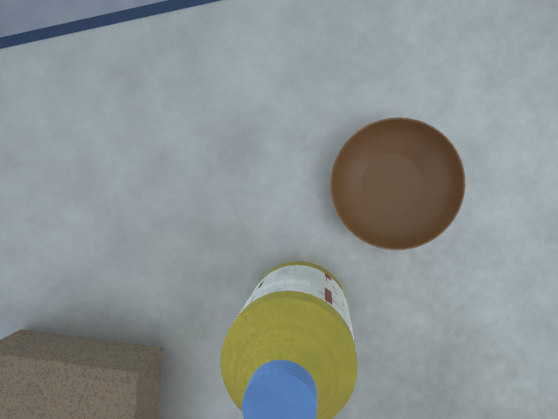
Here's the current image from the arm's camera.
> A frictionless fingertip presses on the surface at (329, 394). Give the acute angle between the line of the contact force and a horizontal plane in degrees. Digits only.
36
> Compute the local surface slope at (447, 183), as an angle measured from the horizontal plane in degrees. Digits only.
45
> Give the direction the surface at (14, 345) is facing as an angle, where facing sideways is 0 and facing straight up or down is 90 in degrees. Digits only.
0
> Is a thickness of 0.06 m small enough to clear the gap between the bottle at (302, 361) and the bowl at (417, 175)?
No
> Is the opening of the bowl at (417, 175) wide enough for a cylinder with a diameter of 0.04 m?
Yes
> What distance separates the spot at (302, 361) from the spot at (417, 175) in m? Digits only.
0.16
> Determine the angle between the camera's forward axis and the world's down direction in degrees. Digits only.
7
